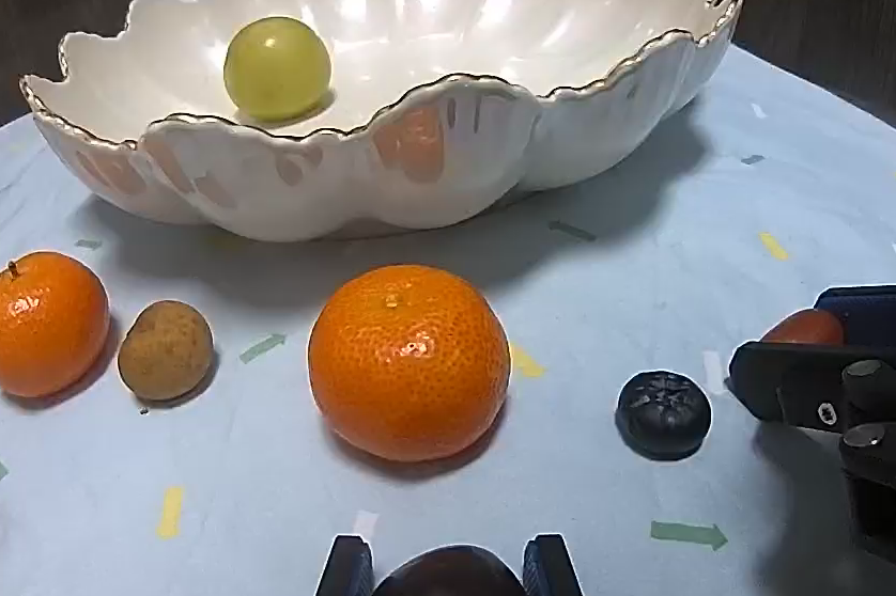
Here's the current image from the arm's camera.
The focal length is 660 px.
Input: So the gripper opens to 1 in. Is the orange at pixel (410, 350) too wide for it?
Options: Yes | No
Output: Yes
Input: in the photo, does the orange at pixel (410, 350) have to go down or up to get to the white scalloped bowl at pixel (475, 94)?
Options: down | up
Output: up
